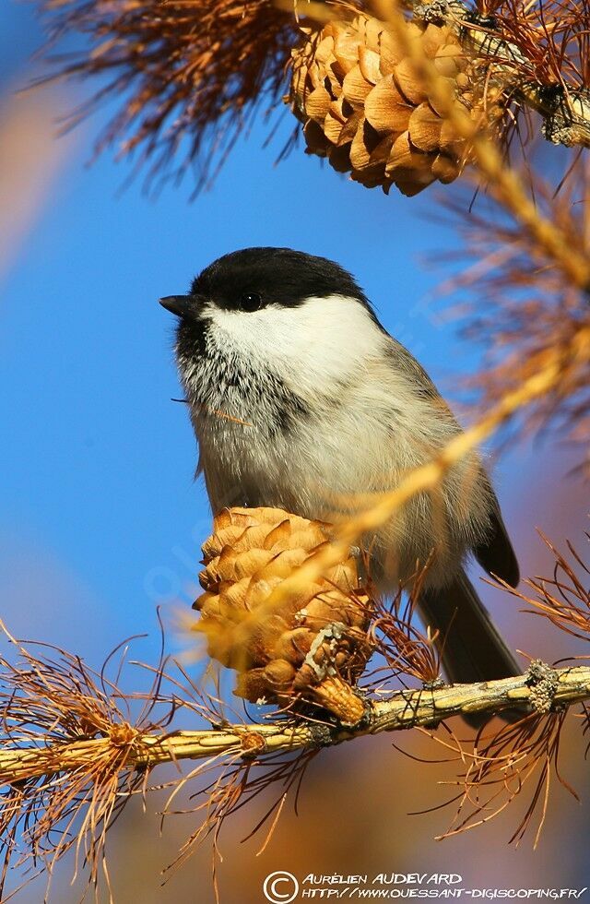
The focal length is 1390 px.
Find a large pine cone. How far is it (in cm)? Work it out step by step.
Pixel: (283, 624)
Endpoints: (224, 510), (346, 722)
Size in pixels = √((346 − 224)² + (722 − 510)²) = 245 px
Physical size ≈ 4.2 cm
Distance from the camera = focal length × physical size / size in pixels = 1390 × 4.2 / 245 = 23.8 cm
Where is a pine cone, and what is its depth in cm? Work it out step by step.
Pixel: (384, 102)
Endpoints: (292, 64), (489, 123)
Size in pixels = √((489 − 292)² + (123 − 64)²) = 206 px
Physical size ≈ 3.6 cm
Distance from the camera = focal length × physical size / size in pixels = 1390 × 3.6 / 206 = 24.3 cm
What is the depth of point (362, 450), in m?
0.32
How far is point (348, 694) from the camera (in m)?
0.24
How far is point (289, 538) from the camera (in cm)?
24.4
